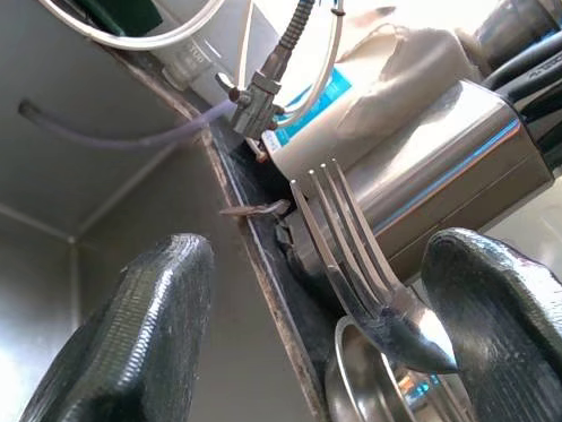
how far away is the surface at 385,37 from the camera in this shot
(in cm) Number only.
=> 47.3
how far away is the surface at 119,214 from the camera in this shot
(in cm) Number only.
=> 52.6
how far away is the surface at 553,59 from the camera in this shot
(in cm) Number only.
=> 37.9
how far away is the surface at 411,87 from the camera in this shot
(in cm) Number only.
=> 46.1
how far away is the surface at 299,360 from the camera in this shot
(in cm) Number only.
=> 31.4
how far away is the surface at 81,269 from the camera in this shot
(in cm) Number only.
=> 52.1
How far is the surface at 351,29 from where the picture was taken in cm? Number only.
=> 50.8
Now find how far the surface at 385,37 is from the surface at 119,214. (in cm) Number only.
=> 35.7
